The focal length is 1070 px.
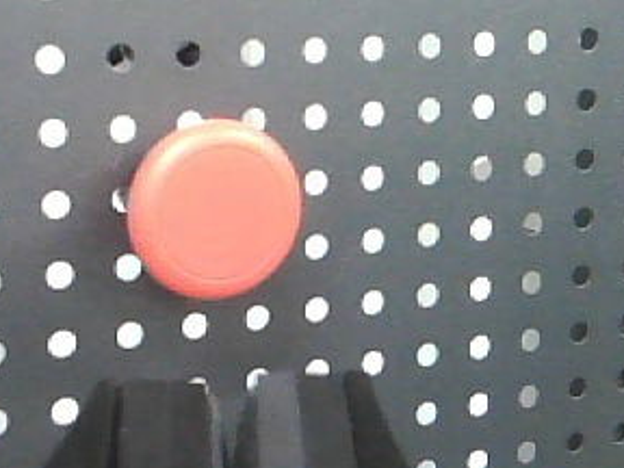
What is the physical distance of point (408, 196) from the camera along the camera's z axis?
270 mm

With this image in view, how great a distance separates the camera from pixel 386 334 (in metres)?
0.28

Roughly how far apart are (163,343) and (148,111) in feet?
0.18

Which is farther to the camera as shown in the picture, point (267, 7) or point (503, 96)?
point (503, 96)

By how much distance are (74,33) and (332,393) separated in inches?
5.41

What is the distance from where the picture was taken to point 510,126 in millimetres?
278

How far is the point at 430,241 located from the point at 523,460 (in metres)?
0.08

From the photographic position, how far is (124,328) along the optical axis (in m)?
0.24

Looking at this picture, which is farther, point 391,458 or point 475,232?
point 475,232

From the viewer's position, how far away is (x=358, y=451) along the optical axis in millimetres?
100

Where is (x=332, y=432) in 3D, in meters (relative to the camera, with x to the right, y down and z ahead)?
(0.002, 0.019, 0.102)

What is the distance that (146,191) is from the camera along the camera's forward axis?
0.22 metres

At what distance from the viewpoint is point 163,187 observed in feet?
0.72

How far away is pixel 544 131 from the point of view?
0.28m

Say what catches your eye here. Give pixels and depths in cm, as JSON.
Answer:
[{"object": "round red plastic button", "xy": [213, 206], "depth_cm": 22.6}]

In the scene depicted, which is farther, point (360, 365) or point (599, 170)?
point (599, 170)

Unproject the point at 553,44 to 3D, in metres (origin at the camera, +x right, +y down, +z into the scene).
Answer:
(0.062, -0.049, 0.278)

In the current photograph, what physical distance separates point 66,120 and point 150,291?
0.04 metres
